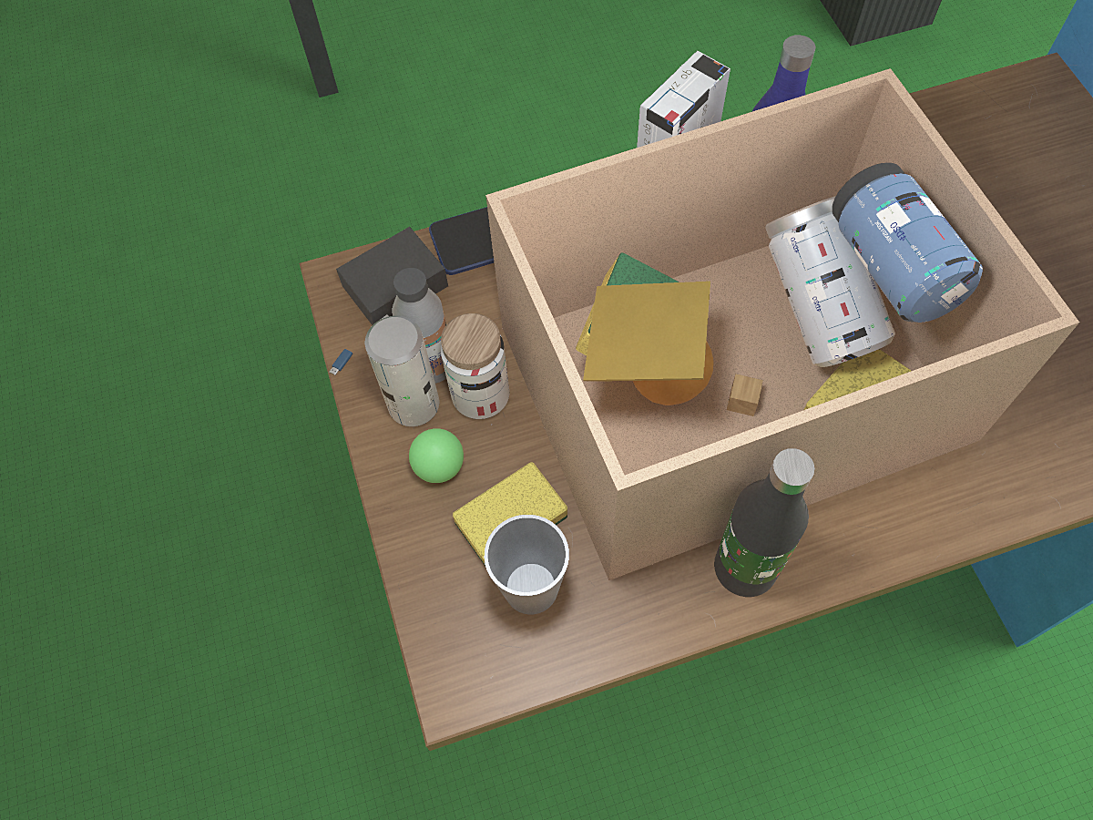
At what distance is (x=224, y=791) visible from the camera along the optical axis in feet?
5.482

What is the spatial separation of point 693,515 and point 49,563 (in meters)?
1.479

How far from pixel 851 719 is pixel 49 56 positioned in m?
2.391

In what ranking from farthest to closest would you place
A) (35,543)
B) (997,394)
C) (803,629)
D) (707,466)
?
(35,543), (803,629), (997,394), (707,466)

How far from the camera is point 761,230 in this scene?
41.98 inches

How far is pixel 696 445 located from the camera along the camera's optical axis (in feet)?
3.250

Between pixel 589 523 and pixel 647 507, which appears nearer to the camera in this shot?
pixel 647 507

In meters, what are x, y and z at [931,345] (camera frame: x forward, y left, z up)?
(0.998, -0.388, 0.065)

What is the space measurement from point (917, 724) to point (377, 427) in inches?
46.24

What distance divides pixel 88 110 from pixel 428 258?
1.738 meters

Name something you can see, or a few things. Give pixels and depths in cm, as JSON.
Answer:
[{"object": "cube", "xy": [744, 394], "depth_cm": 98.4}, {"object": "jar", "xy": [474, 365], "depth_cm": 91.6}]

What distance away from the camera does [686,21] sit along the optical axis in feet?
8.117

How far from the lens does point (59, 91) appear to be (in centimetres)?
242.1

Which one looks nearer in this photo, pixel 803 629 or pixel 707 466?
pixel 707 466

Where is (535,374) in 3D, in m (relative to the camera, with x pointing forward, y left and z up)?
(0.946, 0.011, 0.033)

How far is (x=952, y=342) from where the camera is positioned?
960mm

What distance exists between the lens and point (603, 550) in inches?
35.54

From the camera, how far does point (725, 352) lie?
1.039 meters
